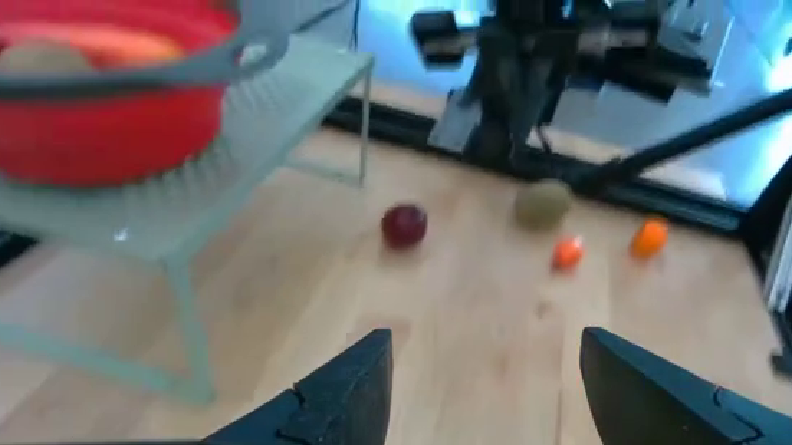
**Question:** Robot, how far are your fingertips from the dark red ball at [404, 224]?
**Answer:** 14.2 inches

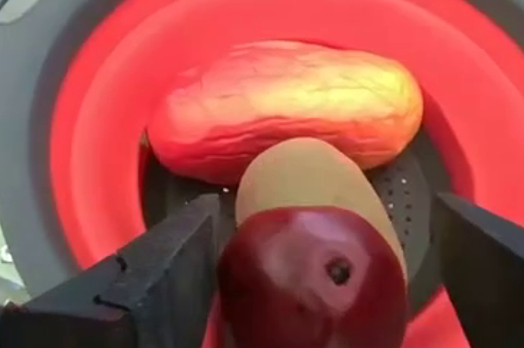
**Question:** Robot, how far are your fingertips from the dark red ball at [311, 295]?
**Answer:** 0.9 inches

